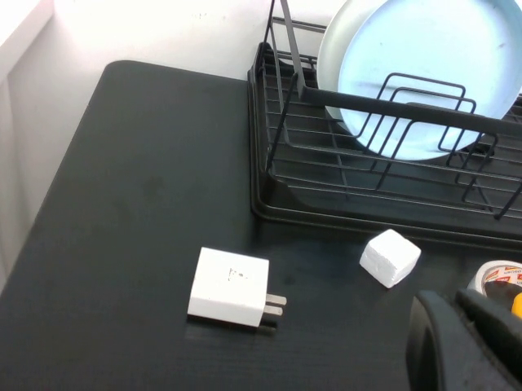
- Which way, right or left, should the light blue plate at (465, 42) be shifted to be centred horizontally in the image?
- Left.
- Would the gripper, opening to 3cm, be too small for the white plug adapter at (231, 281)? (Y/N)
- Y.
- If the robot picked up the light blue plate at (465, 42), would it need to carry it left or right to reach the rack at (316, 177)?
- Left.
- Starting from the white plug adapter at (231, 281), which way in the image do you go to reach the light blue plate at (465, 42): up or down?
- Up.
